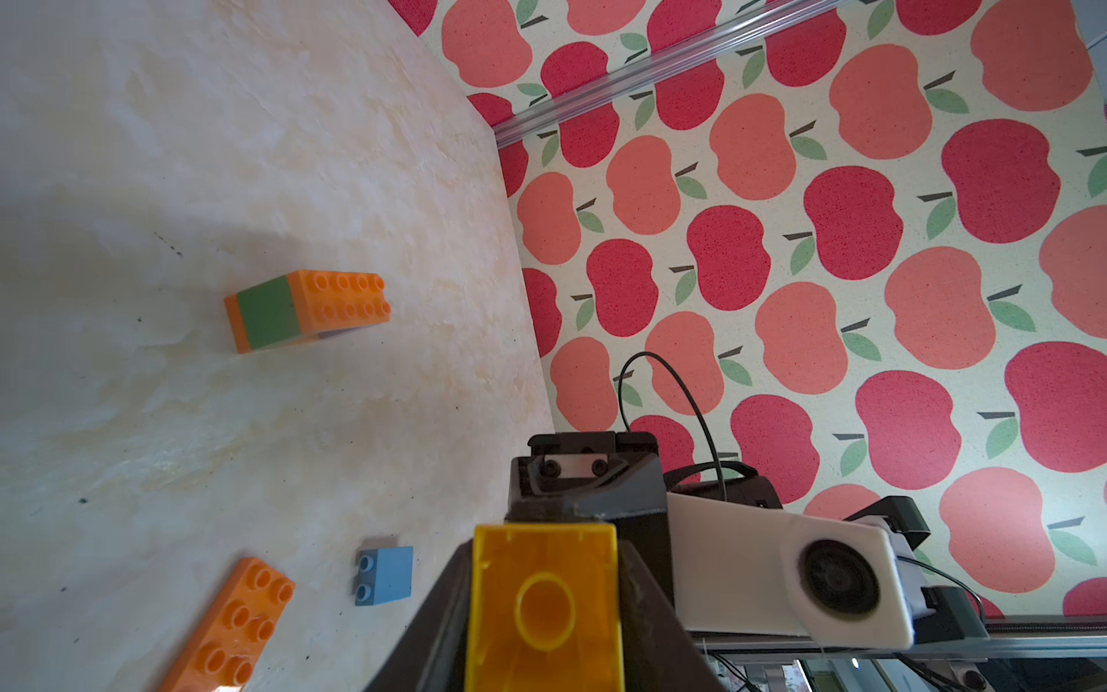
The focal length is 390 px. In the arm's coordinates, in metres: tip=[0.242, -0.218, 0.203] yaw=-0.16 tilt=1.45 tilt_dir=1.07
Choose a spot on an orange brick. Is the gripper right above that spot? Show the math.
Orange brick: pixel (221, 654)
Where the gripper would land: (69, 613)
Gap right in the image: about 0.057 m
Gap up in the image: about -0.007 m
Image right, in the arm's axes = (cos(yaw), sin(yaw)) = (cos(-0.16), sin(-0.16)) = (0.987, -0.159)
Image up, in the arm's axes = (-sin(yaw), cos(yaw)) = (0.159, 0.987)
Move = gap right * image right + gap up * image up = 0.057 * (0.987, -0.159) + (-0.007) * (0.159, 0.987) = (0.055, -0.016) m
Target = tip + move = (0.242, -0.218) + (0.055, -0.016) = (0.297, -0.234) m
Distance to move = sqrt(0.055^2 + (-0.016)^2) = 0.057 m
Lined up (within 0.02 m)? 0.057 >= 0.02, so no
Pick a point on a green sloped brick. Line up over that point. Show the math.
Green sloped brick: pixel (267, 306)
Where the gripper would land: (69, 613)
Gap right in the image: about -0.015 m, after correcting for the viewing angle (in raw pixels, the point is right of the landing spot)
Gap up in the image: about 0.131 m
Image right, in the arm's axes = (cos(yaw), sin(yaw)) = (cos(-0.16), sin(-0.16)) = (0.987, -0.159)
Image up, in the arm's axes = (-sin(yaw), cos(yaw)) = (0.159, 0.987)
Move = gap right * image right + gap up * image up = -0.015 * (0.987, -0.159) + 0.131 * (0.159, 0.987) = (0.006, 0.132) m
Target = tip + move = (0.242, -0.218) + (0.006, 0.132) = (0.248, -0.086) m
Distance to move = sqrt(0.006^2 + 0.132^2) = 0.132 m
Lined up before moving (within 0.02 m)? 0.132 >= 0.02, so no
